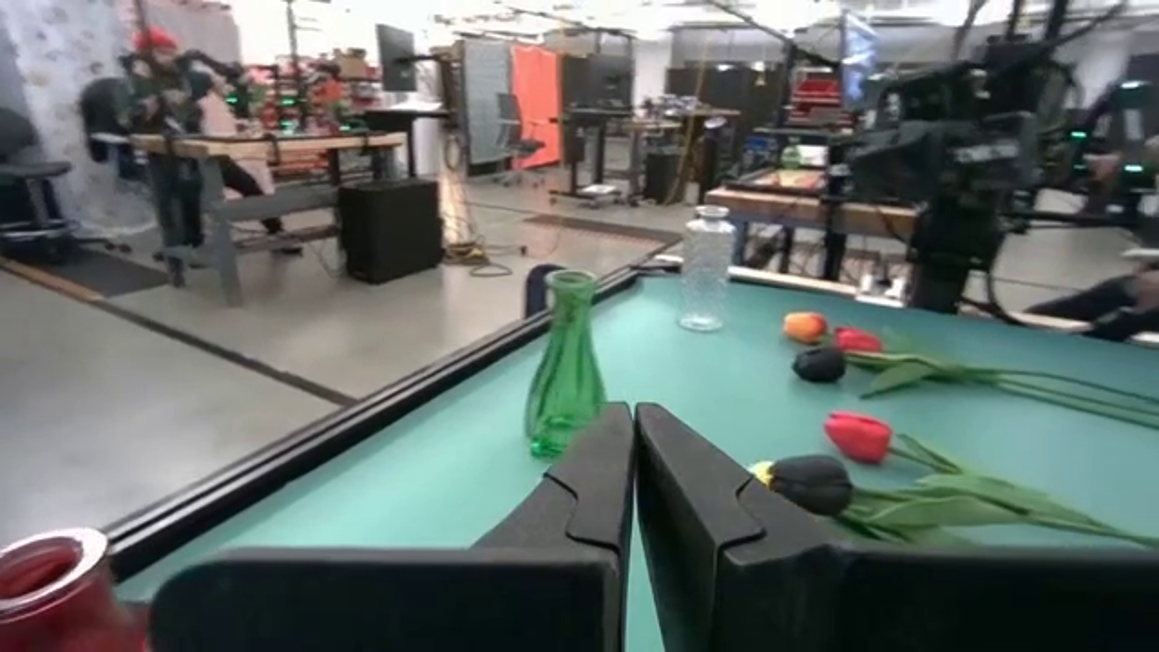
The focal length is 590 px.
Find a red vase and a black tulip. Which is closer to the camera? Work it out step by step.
Red vase: at (62, 613), depth ≈ 13.0 cm
Black tulip: at (819, 364), depth ≈ 53.8 cm
Comparison: 13.0 < 53.8
Closer to the camera: red vase
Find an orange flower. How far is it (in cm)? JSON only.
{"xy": [806, 326], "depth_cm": 62.4}
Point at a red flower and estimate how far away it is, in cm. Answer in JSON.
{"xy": [859, 433], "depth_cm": 41.8}
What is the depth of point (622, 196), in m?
6.022
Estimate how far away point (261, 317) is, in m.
3.010
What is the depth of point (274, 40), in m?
4.131
